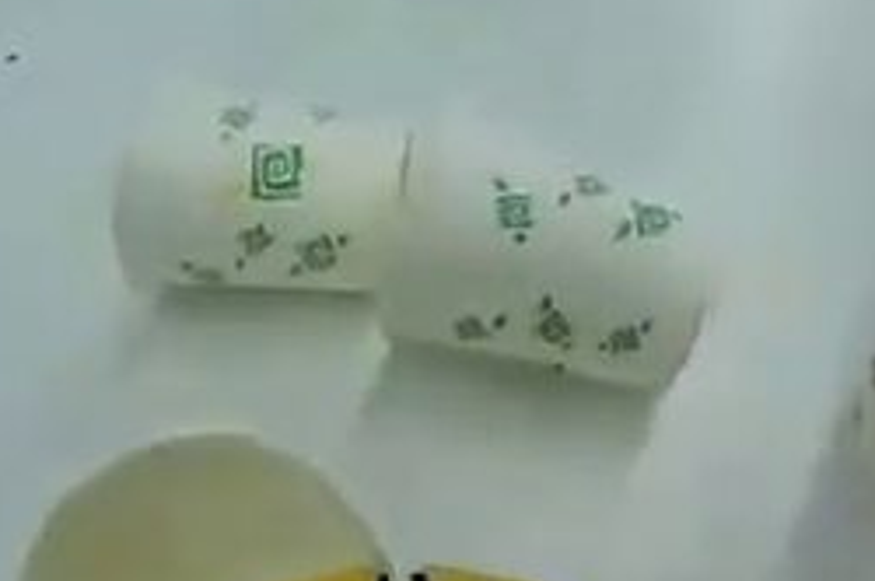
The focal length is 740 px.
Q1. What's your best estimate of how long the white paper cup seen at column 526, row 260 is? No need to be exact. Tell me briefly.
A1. around 8 cm

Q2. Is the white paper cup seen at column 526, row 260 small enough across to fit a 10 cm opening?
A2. yep

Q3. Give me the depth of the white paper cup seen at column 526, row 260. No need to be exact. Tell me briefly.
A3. Approximately 19 cm.

